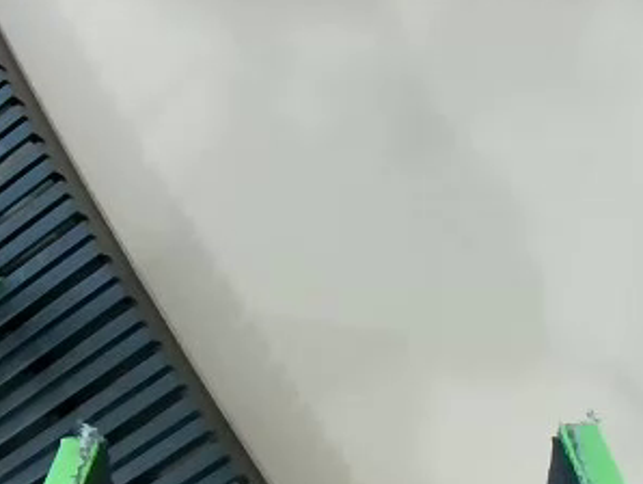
Depth estimate for point column 637, row 50, please. Report lengths in cm.
24.5 centimeters.
How far do you reckon point column 628, row 35 is from point column 113, row 3? Report lengths in cm.
18.3 centimeters.
I want to know how far point column 367, row 156 is from point column 540, row 182. Report lengths in cm.
5.6 centimeters.
From this vantage point, how far off is point column 609, row 217? Report lengths in cm.
24.0 centimeters.
Guess how far point column 367, row 156 is from the lens. Report lengths in cm.
25.2 centimeters.
